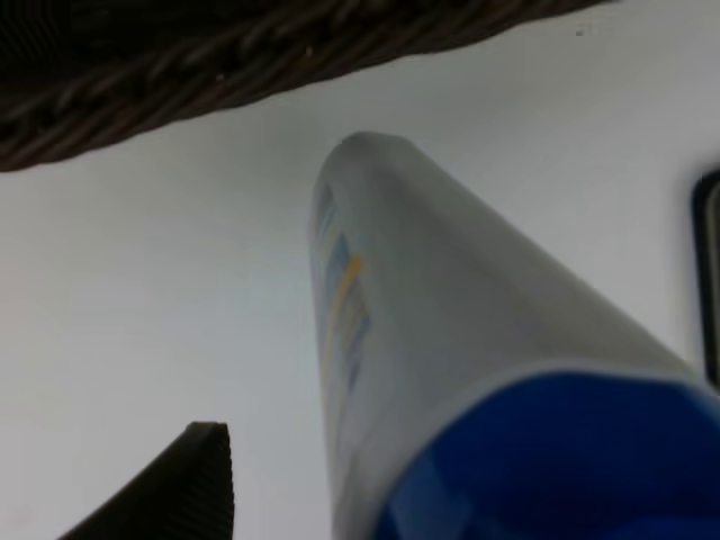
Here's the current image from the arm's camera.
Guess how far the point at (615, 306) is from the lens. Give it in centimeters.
27.2 cm
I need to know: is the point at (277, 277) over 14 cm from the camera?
yes
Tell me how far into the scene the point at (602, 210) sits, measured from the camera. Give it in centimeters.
26.3 cm
